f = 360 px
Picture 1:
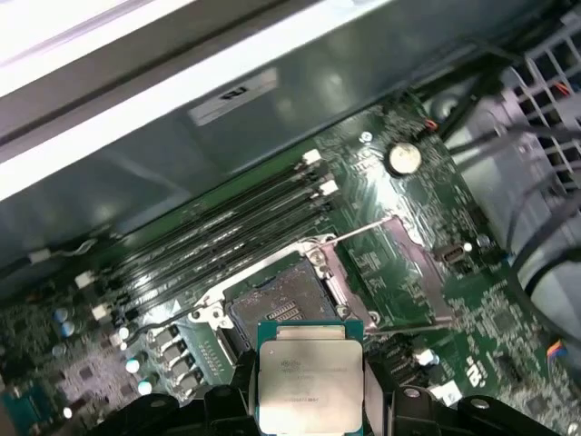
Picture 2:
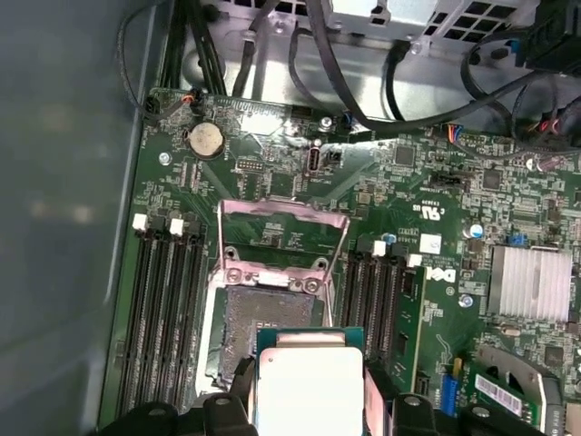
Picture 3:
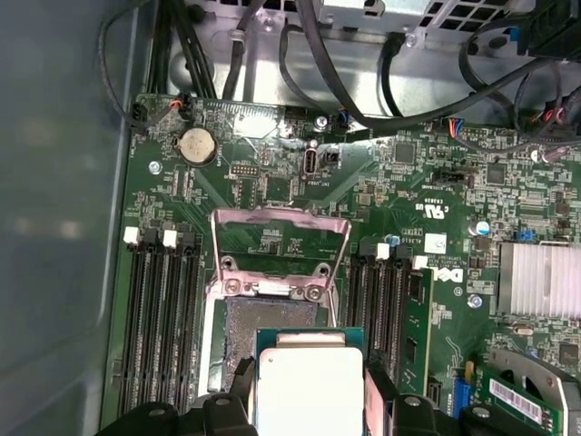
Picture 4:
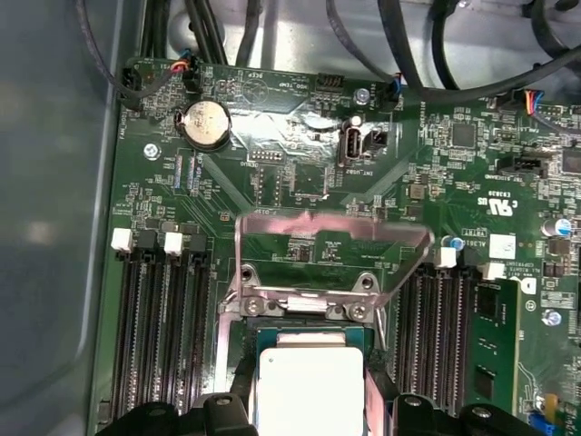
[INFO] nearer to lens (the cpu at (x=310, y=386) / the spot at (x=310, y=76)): The cpu at (x=310, y=386).
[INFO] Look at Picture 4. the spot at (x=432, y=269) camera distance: 164 millimeters.
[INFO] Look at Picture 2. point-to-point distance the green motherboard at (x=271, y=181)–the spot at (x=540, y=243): 177 millimeters.
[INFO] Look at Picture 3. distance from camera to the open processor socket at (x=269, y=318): 206 millimeters.
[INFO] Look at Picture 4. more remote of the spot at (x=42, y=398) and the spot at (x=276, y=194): The spot at (x=276, y=194).
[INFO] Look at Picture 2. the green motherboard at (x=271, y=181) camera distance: 222 millimeters.
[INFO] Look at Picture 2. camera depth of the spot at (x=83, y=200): 167 millimeters.
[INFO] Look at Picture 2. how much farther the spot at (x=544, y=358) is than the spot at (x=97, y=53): 65 millimeters.
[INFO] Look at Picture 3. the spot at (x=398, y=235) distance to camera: 216 millimeters.
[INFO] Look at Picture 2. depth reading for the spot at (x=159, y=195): 218 millimeters.
